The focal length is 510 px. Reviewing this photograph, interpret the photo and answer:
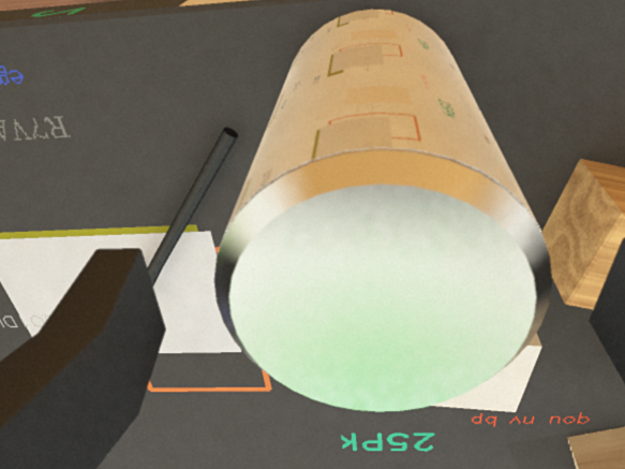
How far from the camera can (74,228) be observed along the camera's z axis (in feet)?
0.81

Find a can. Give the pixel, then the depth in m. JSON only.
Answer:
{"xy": [381, 229], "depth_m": 0.087}

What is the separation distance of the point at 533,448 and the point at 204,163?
0.863 feet

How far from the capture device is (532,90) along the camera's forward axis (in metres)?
0.19

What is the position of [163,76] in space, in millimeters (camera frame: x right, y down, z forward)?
(-58, -61, 201)

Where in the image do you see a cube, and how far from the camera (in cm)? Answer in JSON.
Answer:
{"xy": [618, 463], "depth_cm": 28.2}

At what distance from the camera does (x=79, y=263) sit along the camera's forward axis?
259 mm

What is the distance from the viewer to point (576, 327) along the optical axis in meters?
0.26

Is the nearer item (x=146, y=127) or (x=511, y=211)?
(x=511, y=211)

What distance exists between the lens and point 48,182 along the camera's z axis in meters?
0.23

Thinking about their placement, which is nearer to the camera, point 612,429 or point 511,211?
point 511,211

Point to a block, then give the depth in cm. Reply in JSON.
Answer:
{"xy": [600, 224], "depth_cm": 18.1}

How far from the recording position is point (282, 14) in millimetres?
184

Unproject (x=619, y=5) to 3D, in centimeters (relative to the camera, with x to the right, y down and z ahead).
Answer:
(10.5, -7.8, 17.3)

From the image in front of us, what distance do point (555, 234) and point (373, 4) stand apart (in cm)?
11.8

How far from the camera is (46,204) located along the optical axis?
240 mm

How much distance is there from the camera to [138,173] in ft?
0.74

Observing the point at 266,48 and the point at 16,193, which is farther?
the point at 16,193

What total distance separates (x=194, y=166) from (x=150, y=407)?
0.18 m

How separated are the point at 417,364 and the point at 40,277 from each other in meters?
0.23
